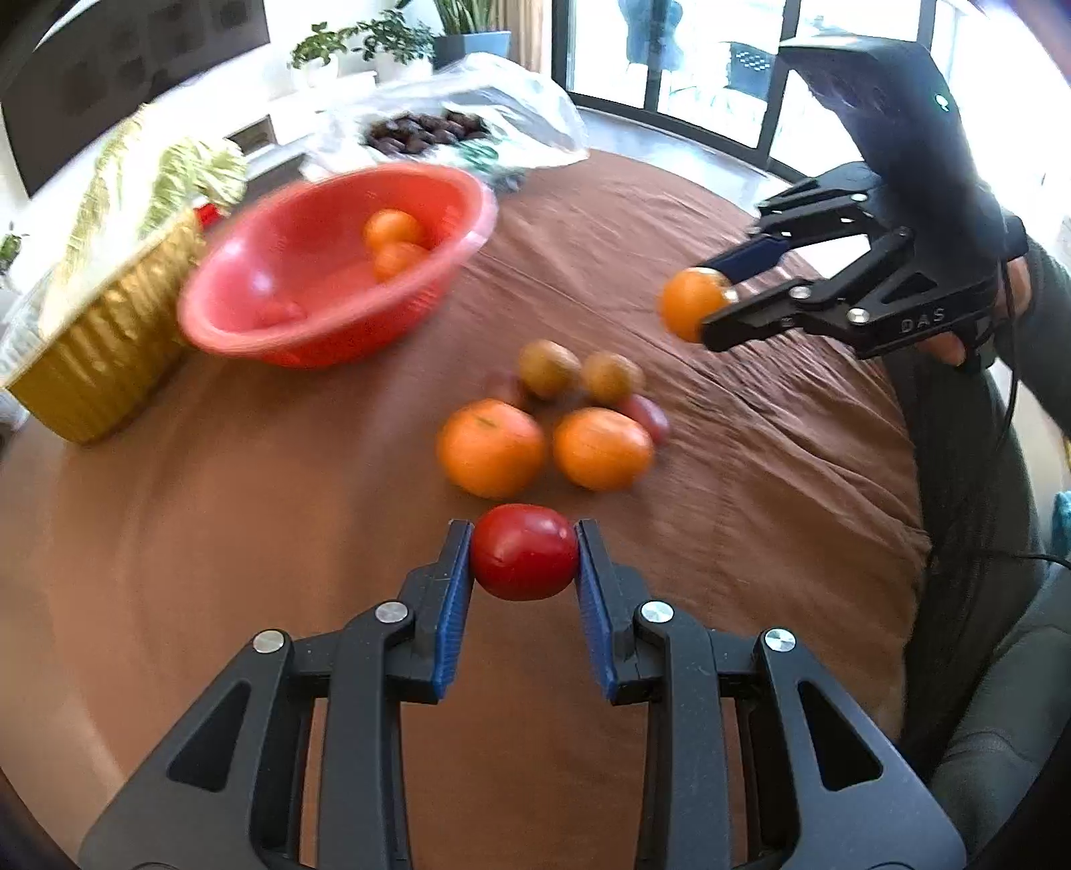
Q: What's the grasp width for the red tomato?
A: 1.1 in
